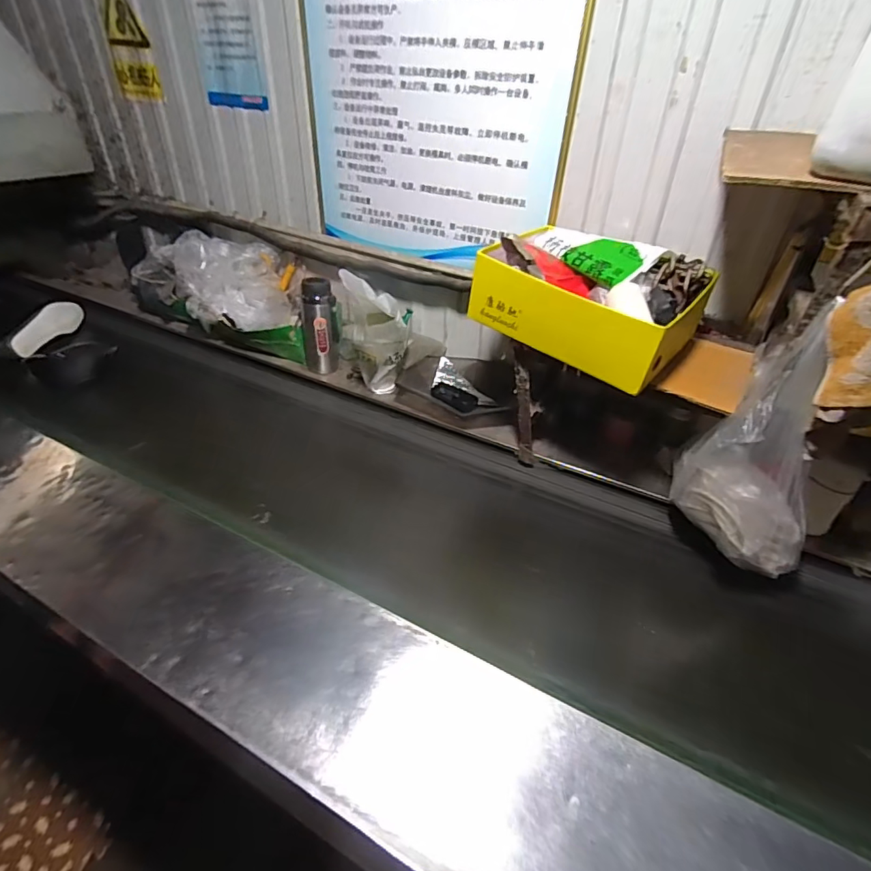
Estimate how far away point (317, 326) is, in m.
1.162
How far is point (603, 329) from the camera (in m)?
0.767
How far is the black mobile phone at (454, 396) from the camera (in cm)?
114.3
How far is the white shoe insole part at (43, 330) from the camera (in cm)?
132.7
